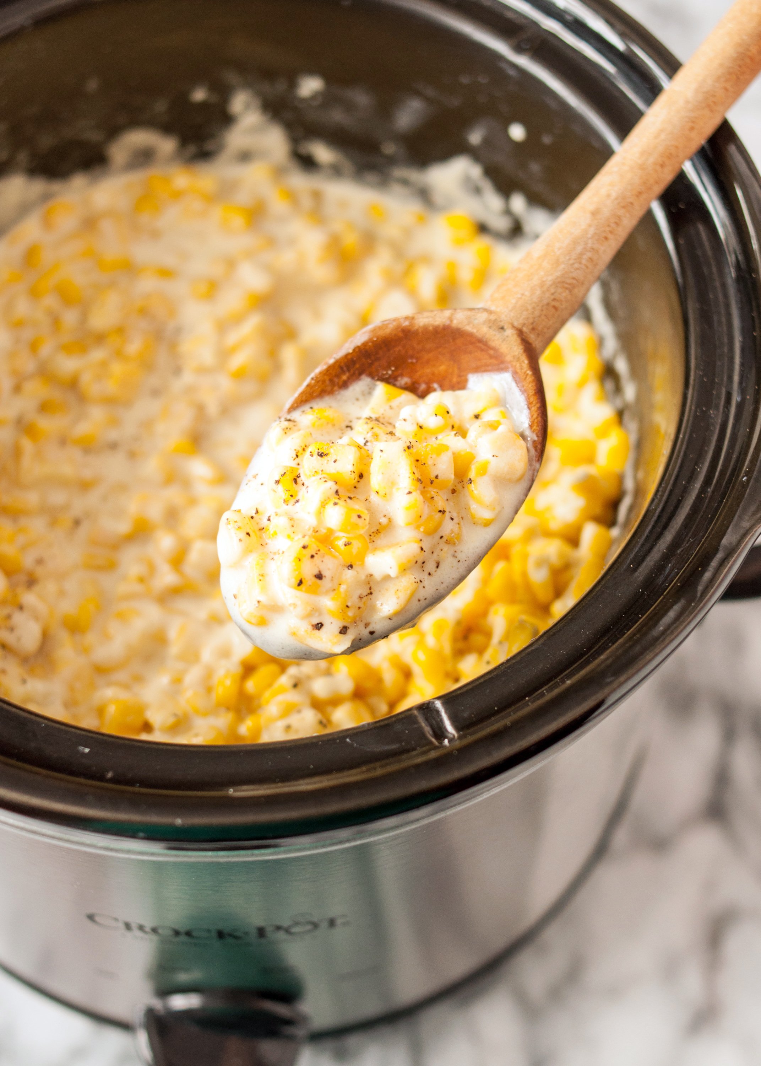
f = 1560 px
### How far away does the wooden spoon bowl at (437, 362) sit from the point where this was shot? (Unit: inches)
16.5 inches

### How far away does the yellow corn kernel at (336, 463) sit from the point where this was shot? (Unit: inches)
15.0 inches

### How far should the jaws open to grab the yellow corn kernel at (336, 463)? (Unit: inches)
0.4 inches

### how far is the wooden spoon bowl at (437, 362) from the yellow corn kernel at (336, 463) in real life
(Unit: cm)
5.4 centimeters

